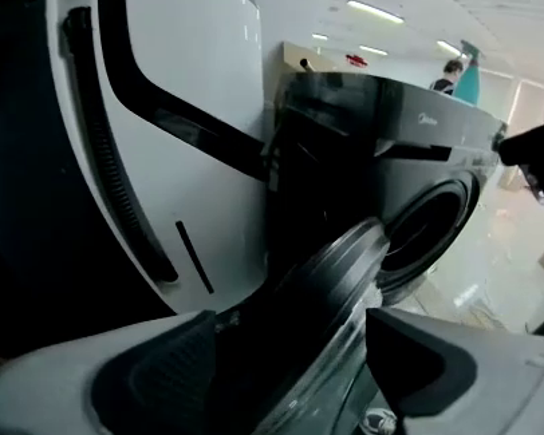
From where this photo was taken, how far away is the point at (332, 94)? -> Around 339 millimeters.
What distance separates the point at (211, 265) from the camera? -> Depth: 451 millimeters.
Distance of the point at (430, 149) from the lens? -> Roughly 292 millimeters from the viewpoint.
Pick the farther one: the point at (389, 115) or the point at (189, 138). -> That's the point at (189, 138).
